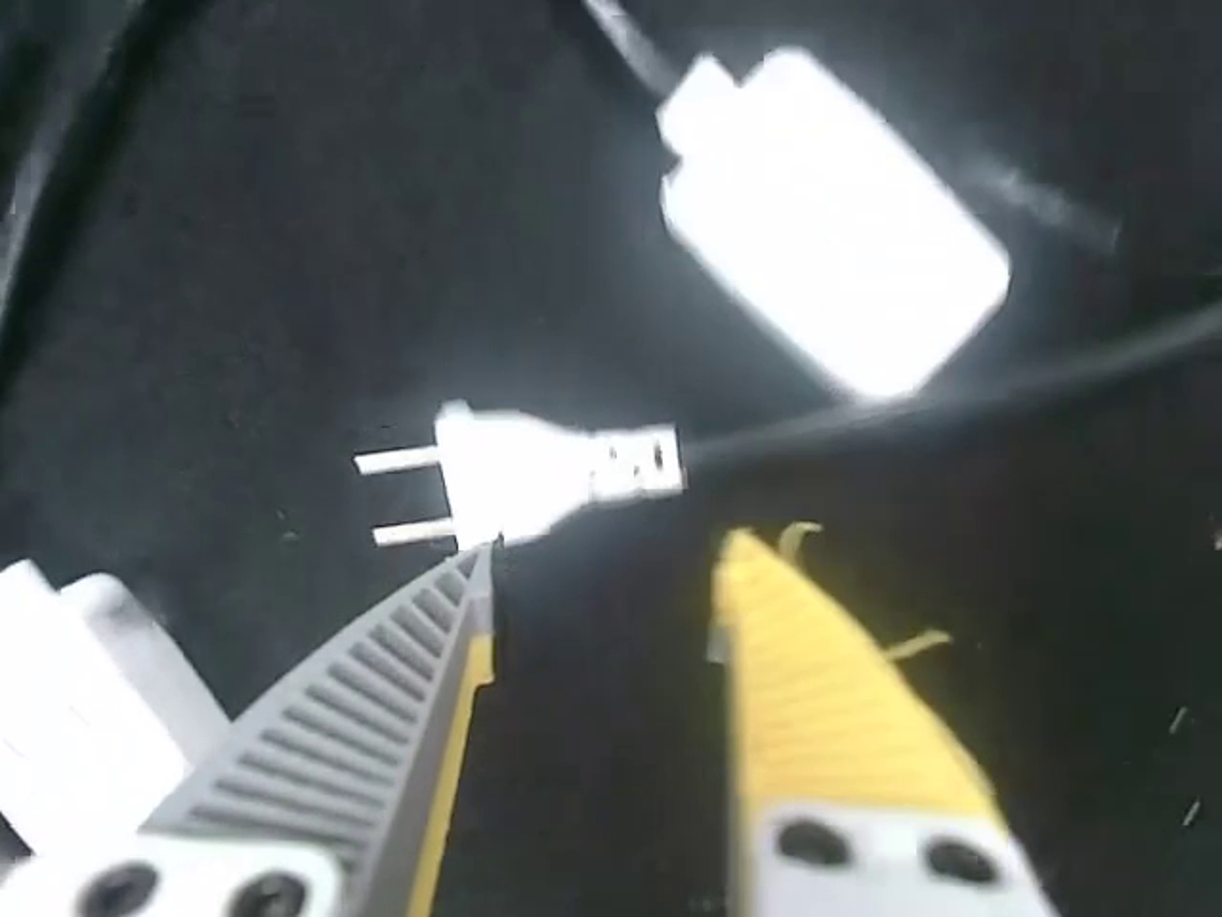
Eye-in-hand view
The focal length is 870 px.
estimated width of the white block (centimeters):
3.5
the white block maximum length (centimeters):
6.2
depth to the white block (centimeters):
13.8
